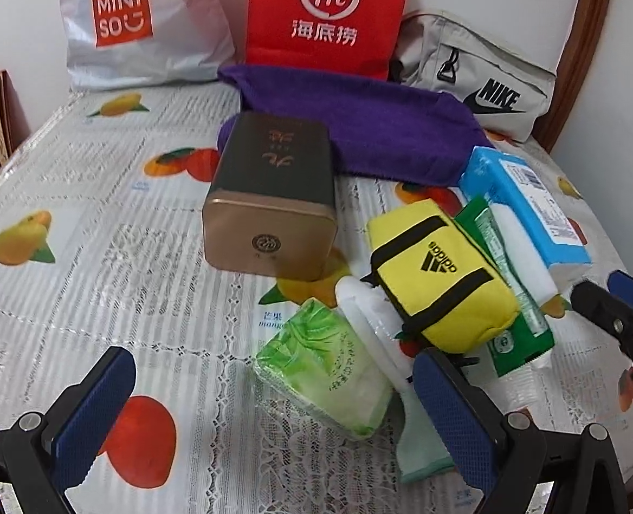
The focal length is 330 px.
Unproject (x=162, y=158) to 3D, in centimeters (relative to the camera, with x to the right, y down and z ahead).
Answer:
(-14.8, -9.6, 28.9)

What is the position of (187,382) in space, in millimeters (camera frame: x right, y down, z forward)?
(-71, 71, 169)

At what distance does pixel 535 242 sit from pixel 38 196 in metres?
0.453

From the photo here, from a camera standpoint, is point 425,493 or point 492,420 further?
point 425,493

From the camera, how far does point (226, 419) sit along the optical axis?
161mm

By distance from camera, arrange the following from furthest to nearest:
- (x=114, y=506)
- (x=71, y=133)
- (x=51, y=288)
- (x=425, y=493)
(x=71, y=133) > (x=51, y=288) > (x=425, y=493) > (x=114, y=506)

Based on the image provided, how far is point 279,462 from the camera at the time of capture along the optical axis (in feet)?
0.501

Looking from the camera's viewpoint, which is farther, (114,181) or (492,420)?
(114,181)

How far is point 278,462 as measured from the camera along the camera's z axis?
6.01 inches

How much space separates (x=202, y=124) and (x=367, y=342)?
0.984 feet

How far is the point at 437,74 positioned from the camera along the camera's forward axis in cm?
46.5

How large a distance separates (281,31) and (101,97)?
0.281 metres

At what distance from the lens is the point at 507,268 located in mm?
206

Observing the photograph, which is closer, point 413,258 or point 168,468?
point 168,468

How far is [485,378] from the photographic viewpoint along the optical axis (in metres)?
0.207

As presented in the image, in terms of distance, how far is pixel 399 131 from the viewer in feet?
1.355

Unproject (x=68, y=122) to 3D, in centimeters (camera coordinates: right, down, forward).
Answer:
(-31.0, -17.4, 30.9)

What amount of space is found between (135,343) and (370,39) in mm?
495

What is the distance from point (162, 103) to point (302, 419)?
39.3 cm

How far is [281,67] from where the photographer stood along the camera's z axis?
16.20 inches

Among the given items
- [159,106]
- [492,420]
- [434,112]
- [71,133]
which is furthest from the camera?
[434,112]

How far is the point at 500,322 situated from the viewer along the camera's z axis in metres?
0.165

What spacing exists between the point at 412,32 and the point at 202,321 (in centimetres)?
55.2
